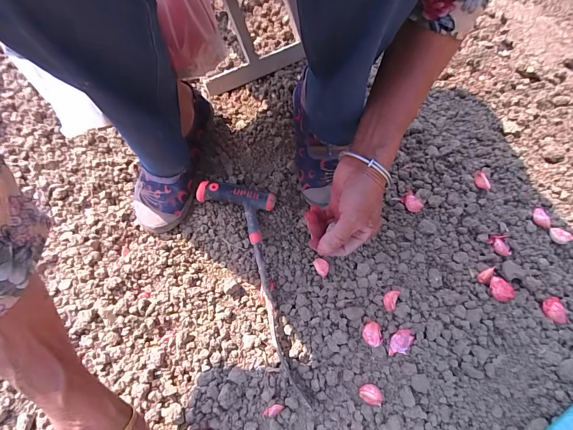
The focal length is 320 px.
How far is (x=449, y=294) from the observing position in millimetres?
415

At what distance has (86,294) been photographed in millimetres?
466

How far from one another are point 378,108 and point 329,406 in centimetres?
35.6

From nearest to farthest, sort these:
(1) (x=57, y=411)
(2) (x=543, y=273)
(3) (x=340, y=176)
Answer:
(1) (x=57, y=411) < (3) (x=340, y=176) < (2) (x=543, y=273)

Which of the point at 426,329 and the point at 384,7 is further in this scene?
the point at 426,329

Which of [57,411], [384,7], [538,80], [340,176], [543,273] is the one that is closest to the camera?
[384,7]

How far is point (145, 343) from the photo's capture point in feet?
1.419

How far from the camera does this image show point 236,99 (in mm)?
620

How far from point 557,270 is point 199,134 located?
56.1 centimetres

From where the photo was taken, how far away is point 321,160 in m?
0.492

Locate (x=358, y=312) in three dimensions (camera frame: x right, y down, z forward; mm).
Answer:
(99, 133, 416)

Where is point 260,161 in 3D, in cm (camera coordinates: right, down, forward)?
(-4.2, -8.9, 55.8)

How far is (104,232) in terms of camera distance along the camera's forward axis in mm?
506

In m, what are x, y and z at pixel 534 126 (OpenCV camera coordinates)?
(0.417, -0.146, 0.526)

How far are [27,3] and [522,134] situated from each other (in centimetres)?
62.4

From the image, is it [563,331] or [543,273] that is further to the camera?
[543,273]

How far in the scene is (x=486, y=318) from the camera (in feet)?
1.281

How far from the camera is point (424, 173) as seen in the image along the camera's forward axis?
1.684 ft

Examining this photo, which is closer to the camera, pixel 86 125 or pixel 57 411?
pixel 57 411

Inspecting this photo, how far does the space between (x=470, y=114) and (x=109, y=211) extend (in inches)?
24.54

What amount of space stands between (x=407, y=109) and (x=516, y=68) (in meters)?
0.421

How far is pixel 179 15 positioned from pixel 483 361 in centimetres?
53.4

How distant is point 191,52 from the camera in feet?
1.367
